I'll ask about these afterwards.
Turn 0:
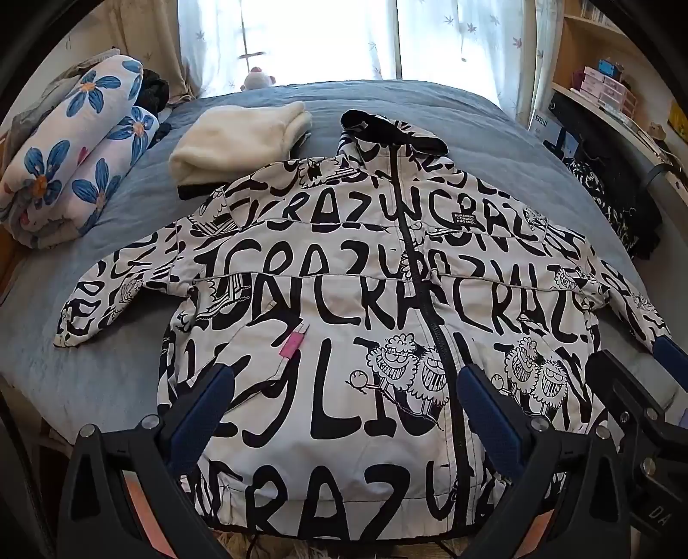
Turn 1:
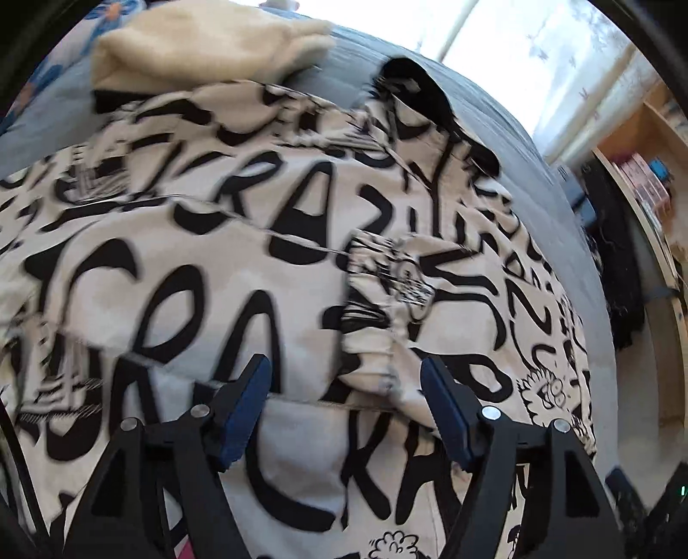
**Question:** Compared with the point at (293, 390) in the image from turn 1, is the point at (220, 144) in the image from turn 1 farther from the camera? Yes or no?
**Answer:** yes

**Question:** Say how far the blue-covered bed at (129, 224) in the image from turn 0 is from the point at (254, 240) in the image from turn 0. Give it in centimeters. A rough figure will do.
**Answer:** 37

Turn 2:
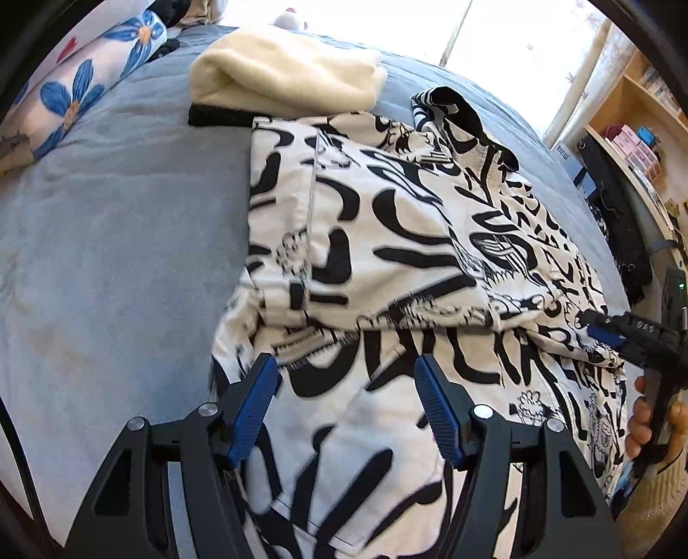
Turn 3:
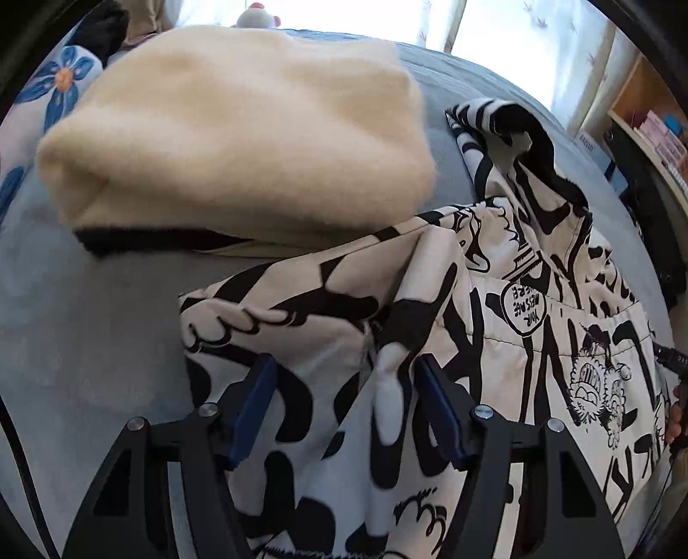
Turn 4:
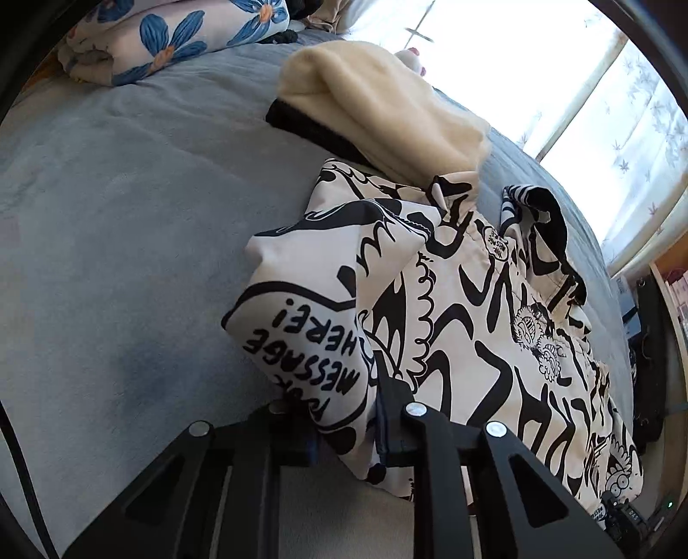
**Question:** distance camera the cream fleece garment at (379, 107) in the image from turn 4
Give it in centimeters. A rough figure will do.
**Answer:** 22

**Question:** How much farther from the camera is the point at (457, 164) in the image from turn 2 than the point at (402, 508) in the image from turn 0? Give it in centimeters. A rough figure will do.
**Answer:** 17

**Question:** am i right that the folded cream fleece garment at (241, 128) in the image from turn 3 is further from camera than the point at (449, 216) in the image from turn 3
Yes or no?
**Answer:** no

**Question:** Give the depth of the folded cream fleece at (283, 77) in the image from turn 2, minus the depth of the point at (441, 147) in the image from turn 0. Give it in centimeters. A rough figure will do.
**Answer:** -27

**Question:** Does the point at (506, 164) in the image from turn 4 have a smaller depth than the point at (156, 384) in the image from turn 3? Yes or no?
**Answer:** no

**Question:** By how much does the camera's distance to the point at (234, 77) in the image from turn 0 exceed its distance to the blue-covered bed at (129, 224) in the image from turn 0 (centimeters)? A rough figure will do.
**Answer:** 49

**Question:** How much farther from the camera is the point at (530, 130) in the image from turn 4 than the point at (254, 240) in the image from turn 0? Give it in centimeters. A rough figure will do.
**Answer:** 38

